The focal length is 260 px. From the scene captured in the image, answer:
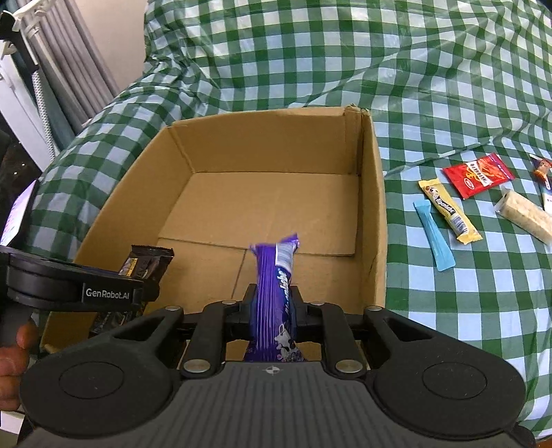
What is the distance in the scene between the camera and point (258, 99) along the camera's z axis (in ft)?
1.647

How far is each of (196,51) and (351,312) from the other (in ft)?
1.928

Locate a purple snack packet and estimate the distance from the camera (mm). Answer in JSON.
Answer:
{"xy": [272, 275], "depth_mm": 131}

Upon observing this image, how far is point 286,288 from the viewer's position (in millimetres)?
127

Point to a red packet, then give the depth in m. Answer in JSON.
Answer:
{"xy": [477, 175], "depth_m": 0.297}

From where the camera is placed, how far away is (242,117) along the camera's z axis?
0.983 ft

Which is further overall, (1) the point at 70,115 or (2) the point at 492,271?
(1) the point at 70,115

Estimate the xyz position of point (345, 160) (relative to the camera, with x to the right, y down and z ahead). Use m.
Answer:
(0.092, -0.090, 0.313)

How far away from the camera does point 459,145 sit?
345 millimetres

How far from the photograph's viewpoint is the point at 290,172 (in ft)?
1.166

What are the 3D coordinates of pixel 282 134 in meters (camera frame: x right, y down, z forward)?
(0.011, -0.119, 0.307)

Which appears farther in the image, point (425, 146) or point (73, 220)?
point (425, 146)

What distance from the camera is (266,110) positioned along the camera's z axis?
28.6 centimetres

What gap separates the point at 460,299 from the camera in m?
0.221

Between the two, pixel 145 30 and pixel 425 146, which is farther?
pixel 145 30

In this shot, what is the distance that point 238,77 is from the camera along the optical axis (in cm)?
48.8

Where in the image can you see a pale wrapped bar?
(526,215)

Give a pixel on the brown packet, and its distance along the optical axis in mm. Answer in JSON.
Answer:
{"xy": [147, 263], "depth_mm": 209}

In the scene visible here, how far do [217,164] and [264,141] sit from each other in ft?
0.300

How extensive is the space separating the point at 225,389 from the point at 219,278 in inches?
9.38

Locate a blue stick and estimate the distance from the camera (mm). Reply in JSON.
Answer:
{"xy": [432, 237], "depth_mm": 270}

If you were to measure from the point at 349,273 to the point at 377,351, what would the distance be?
0.185 meters

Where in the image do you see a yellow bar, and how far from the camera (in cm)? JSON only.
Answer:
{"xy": [448, 212], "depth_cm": 27.0}
